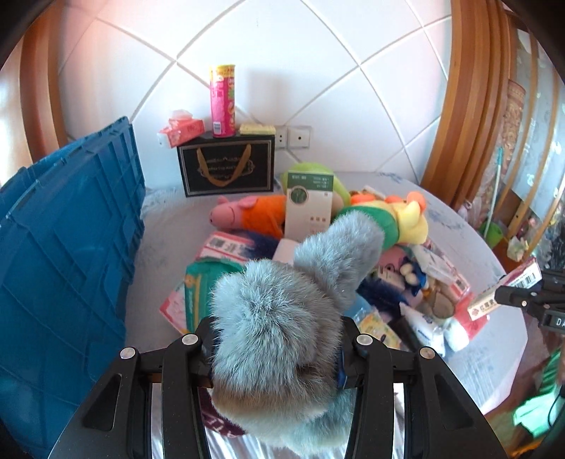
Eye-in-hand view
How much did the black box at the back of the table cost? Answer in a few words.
Can't tell from the photo.
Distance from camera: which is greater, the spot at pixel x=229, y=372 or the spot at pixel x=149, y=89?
The spot at pixel x=149, y=89
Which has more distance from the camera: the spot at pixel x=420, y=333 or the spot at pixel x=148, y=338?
The spot at pixel x=148, y=338
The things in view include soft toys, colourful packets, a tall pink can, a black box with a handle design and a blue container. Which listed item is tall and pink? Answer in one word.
Can
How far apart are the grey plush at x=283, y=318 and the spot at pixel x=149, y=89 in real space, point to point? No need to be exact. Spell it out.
Seventy-four centimetres
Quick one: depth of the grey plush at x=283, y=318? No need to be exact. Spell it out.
Seven centimetres
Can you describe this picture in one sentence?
A black gripper is at a fluffy grey plush in front of a table cluttered with soft toys, packets and boxes, with a blue container on the left and another gripper holding something on the right.
